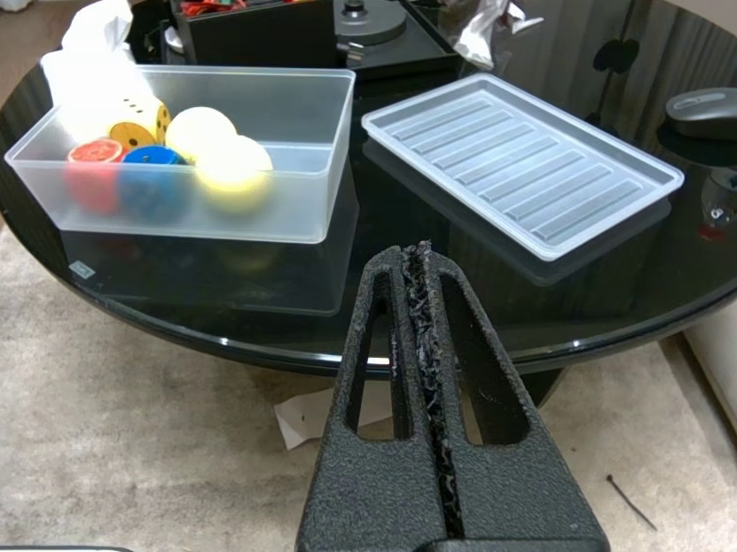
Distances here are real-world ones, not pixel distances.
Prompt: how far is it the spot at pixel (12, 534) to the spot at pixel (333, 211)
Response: 0.596m

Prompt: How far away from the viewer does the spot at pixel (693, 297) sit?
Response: 0.429m

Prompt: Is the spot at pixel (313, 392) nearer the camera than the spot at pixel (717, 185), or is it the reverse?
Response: The spot at pixel (717, 185)

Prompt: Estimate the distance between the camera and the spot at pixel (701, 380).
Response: 0.850m

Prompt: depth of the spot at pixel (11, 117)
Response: 0.631m

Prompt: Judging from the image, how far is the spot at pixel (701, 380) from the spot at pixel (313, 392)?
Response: 0.571m

